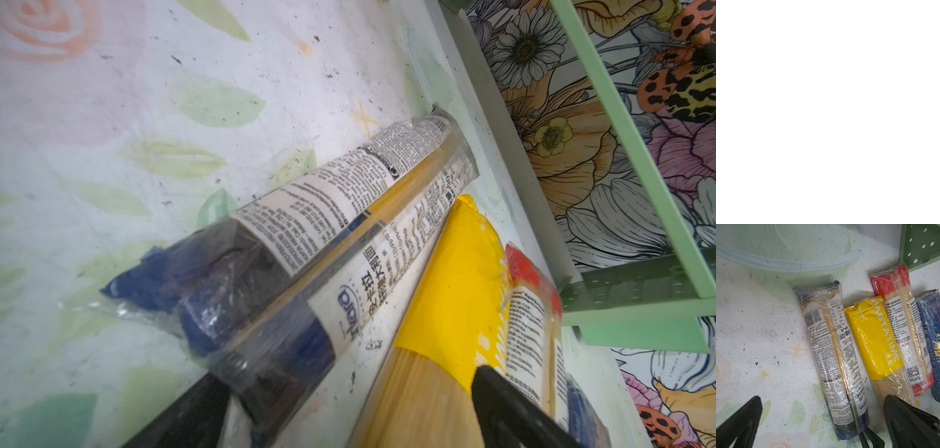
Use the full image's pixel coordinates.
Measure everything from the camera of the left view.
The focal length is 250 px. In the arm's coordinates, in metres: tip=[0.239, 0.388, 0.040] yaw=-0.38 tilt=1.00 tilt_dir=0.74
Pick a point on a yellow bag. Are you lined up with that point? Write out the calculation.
Yellow bag: pixel (453, 295)
Going straight down, the gripper lands at: (336, 377)
Error right in the picture ~ 0.085 m
Error up in the picture ~ 0.038 m
Picture right, in the arm's axes = (cos(yaw), sin(yaw)) = (cos(-0.38), sin(-0.38)) = (0.929, -0.371)
Picture up, in the arm's axes = (-sin(yaw), cos(yaw)) = (0.371, 0.929)
Move = error right * picture right + error up * picture up = 0.085 * (0.929, -0.371) + 0.038 * (0.371, 0.929) = (0.093, 0.004) m
Goal = tip + move = (0.239, 0.388) + (0.093, 0.004) = (0.332, 0.392) m
Distance to move = sqrt(0.093**2 + 0.004**2) = 0.093 m
Lined up (within 0.02 m)? 0.093 >= 0.02, so no
